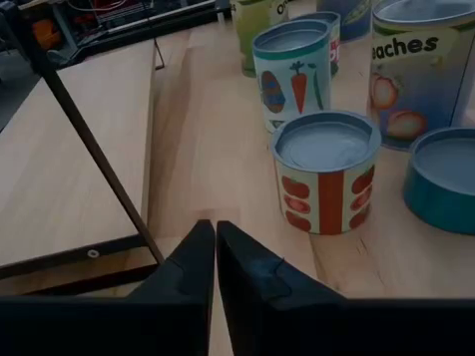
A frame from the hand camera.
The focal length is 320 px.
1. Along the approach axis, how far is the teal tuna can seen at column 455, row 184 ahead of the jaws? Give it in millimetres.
Around 82 millimetres.
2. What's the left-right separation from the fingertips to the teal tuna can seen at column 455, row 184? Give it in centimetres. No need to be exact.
Right 15 centimetres.
